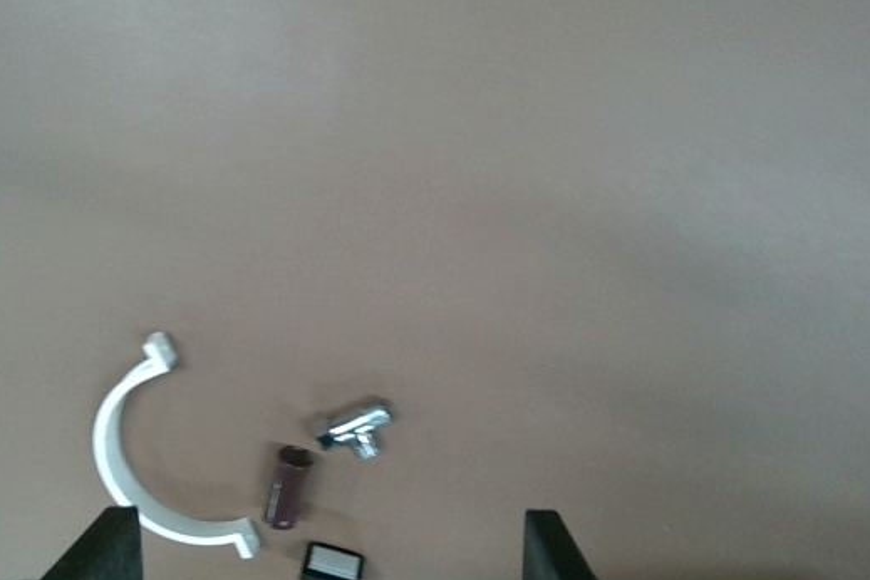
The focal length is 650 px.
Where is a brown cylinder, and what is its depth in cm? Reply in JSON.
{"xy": [294, 460], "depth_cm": 51.3}
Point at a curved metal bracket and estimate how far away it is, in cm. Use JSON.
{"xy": [123, 485], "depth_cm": 53.3}
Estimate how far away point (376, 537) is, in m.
0.545
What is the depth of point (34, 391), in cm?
53.3
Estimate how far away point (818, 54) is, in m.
0.425
